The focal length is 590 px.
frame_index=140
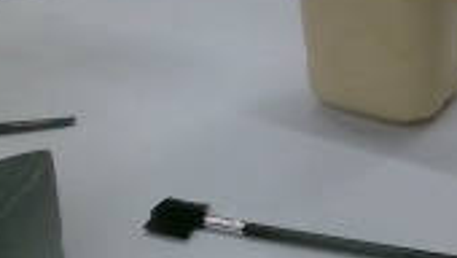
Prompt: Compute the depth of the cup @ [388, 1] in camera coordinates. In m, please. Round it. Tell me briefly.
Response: 0.28 m or so.

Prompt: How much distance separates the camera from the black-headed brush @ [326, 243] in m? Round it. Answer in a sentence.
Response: I'd say 0.25 m.

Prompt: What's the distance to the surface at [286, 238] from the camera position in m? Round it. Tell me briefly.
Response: 0.26 m or so.

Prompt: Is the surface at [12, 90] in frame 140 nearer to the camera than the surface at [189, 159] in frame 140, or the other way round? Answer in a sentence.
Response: The nearer one is the surface at [189, 159] in frame 140.

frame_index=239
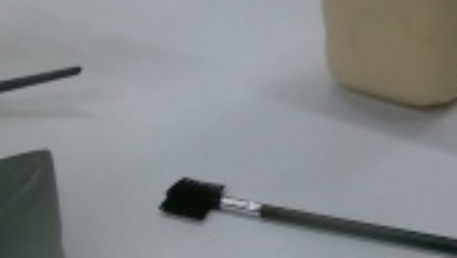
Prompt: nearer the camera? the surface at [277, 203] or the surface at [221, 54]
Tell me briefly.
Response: Closer: the surface at [277, 203]

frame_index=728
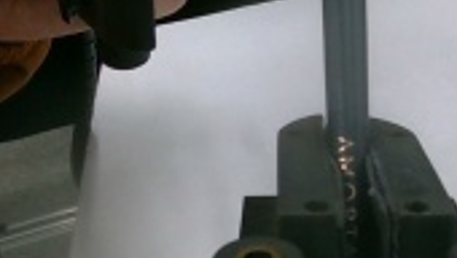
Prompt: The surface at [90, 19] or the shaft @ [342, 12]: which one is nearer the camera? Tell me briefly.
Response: The shaft @ [342, 12].

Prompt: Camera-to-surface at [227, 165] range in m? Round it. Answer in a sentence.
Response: The surface at [227, 165] sits about 0.34 m away.

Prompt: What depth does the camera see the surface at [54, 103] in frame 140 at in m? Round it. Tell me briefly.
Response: Around 0.41 m.

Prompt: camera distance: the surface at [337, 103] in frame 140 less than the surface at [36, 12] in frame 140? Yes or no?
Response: yes

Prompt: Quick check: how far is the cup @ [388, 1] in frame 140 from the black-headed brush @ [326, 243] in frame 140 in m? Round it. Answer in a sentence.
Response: My estimate is 0.12 m.

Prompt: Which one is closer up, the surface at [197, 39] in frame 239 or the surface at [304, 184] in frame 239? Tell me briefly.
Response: Going with the surface at [304, 184] in frame 239.

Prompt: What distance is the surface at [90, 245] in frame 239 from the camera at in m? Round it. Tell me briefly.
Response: 0.26 m or so.

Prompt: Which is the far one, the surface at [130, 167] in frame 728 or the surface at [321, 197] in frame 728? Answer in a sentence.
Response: The surface at [130, 167] in frame 728 is deeper.

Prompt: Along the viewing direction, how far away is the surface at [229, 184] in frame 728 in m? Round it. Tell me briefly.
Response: Close to 0.33 m.

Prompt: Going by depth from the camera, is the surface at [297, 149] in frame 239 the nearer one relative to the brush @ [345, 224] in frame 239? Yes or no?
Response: no

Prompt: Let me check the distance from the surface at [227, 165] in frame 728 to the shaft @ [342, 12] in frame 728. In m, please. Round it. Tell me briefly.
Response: Roughly 0.26 m.

